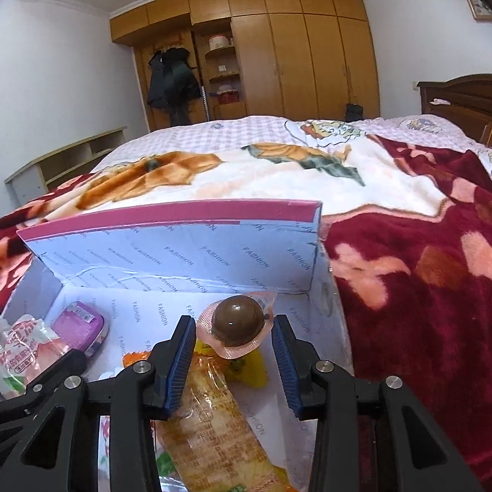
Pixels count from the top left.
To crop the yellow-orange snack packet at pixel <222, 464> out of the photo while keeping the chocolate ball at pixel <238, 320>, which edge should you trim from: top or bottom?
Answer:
bottom
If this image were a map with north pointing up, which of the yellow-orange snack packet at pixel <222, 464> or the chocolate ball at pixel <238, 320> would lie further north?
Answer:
the chocolate ball
